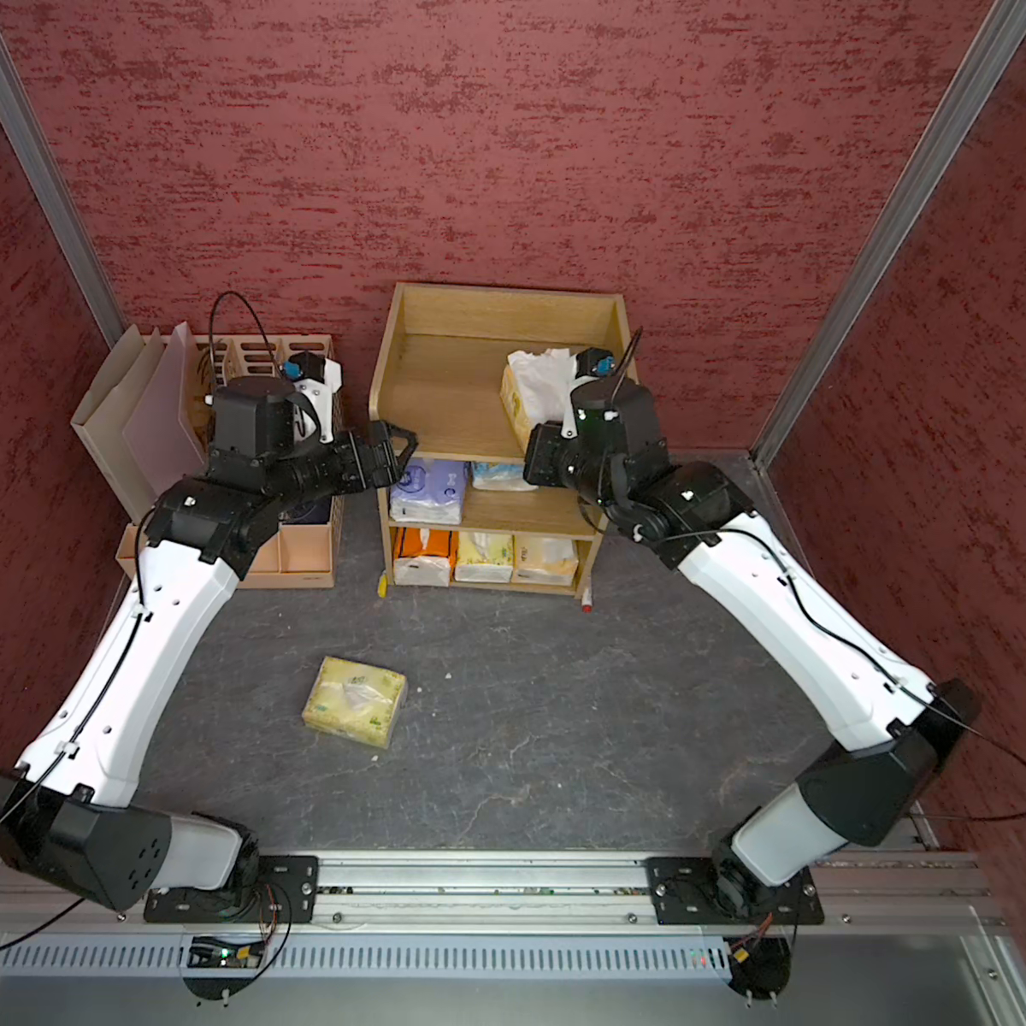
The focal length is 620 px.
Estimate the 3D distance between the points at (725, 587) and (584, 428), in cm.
17.4
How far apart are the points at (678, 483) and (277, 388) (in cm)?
34.8
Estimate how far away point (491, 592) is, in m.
1.030
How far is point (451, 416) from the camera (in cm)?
82.6
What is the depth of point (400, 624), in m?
0.991
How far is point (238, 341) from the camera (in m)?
1.021
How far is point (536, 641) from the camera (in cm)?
97.9
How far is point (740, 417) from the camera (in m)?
1.212
